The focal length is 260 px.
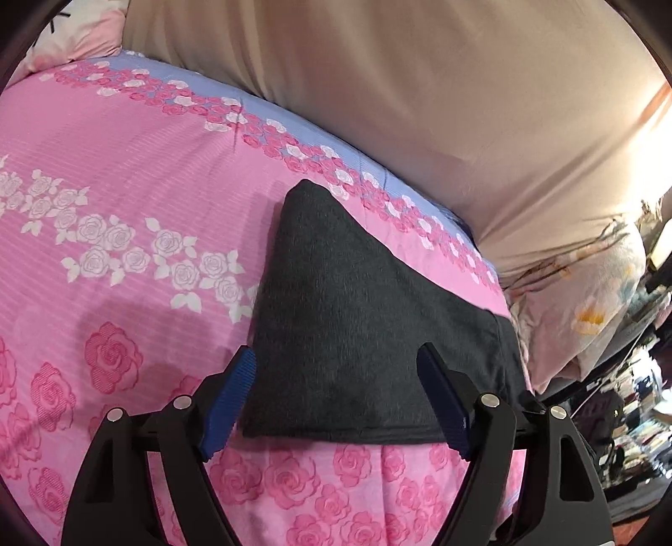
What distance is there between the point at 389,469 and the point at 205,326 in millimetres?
172

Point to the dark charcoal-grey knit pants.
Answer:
(357, 328)

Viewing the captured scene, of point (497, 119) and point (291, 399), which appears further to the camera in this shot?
point (497, 119)

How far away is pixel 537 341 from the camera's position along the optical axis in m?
0.61

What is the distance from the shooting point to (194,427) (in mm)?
61

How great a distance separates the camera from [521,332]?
0.64m

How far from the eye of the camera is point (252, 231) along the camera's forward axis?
0.21 metres

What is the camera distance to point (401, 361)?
0.21 m

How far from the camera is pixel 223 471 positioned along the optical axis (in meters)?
0.10

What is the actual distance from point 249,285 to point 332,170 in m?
0.27

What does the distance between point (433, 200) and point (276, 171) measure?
0.46 metres

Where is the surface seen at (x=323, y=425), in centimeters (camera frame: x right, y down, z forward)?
(-0.9, 8.9, 14.3)

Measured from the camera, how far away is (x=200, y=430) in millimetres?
60

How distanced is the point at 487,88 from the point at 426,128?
14.5cm

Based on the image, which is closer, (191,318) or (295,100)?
(191,318)

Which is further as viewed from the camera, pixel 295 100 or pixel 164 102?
pixel 295 100

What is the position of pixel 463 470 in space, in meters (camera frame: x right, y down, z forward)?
(0.140, 0.208, 0.204)

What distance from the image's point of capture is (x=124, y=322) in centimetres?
11.0
